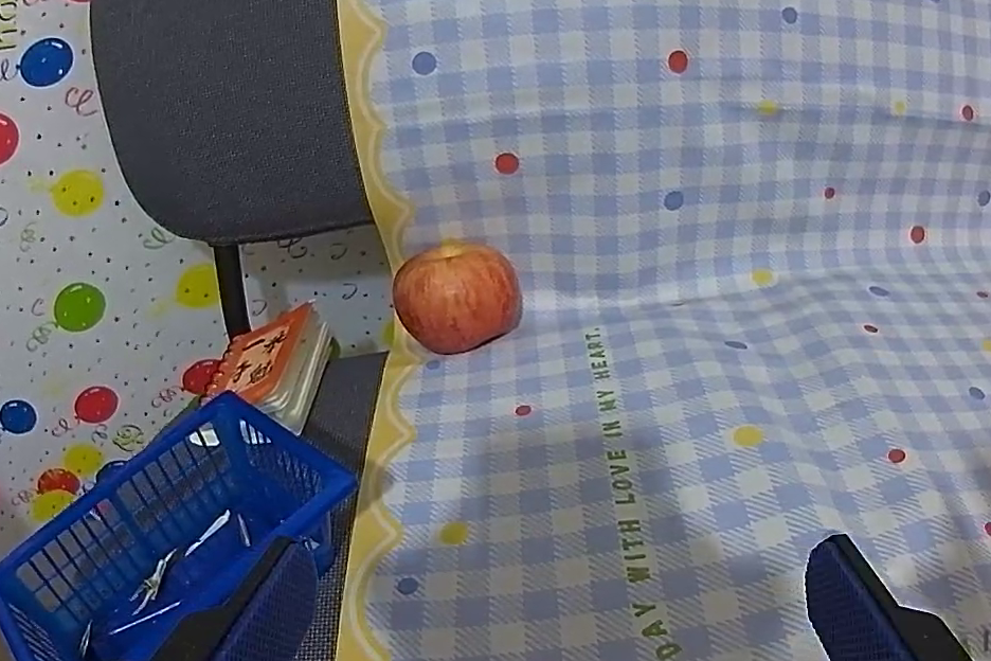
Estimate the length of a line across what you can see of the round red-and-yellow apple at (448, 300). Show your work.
Physical size ≈ 8.3 cm
Opposite edges: (398, 319), (516, 275)
Size in the image = √((516 - 398)² + (319 - 275)²) = 126 px
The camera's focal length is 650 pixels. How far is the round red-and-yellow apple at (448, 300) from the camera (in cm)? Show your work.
Depth = focal length · physical size / size in the image = 650 · 8.3 / 126 = 42.8 cm
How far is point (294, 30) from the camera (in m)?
0.34
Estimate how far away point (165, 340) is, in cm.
49.9
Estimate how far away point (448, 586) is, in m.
0.28
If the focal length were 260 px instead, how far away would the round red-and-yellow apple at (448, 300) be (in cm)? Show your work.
Depth = focal length · physical size / size in the image = 260 · 8.3 / 126 = 17.1 cm
